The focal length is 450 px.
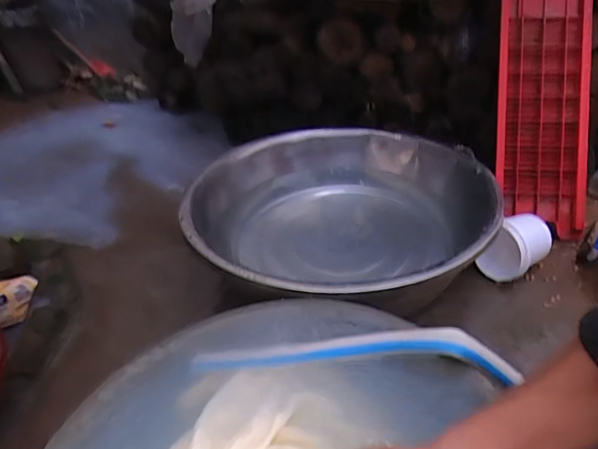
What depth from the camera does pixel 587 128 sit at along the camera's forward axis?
1.011 meters

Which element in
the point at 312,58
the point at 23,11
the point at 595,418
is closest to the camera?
the point at 595,418

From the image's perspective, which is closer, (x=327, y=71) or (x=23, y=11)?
(x=327, y=71)

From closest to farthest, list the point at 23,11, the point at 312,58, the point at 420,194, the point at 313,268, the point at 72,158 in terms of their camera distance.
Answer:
the point at 313,268 < the point at 420,194 < the point at 312,58 < the point at 72,158 < the point at 23,11

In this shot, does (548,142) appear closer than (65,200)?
Yes

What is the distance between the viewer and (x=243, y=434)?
1.616 ft

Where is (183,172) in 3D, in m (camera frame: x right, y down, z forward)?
(-0.346, -0.160, 1.408)

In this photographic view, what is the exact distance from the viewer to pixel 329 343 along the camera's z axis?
0.582 m

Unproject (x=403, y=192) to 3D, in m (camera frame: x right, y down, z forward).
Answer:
(0.251, -0.076, 1.055)

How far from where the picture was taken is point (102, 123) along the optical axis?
1.594 m

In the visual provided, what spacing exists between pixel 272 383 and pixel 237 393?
42 mm

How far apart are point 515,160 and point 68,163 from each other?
126.8 cm

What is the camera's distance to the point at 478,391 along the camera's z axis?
540 millimetres

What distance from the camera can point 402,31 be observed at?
1.101m

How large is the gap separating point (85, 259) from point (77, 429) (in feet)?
2.144

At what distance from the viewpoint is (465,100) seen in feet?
3.858

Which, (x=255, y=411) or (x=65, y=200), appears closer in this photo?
(x=255, y=411)

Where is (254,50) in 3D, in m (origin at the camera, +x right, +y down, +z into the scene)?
(-0.118, -0.473, 1.224)

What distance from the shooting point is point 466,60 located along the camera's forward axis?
3.648ft

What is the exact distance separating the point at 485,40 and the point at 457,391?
35.71 inches

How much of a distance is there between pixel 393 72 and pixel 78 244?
2.927ft

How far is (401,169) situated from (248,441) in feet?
2.699

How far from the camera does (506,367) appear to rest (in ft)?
1.720
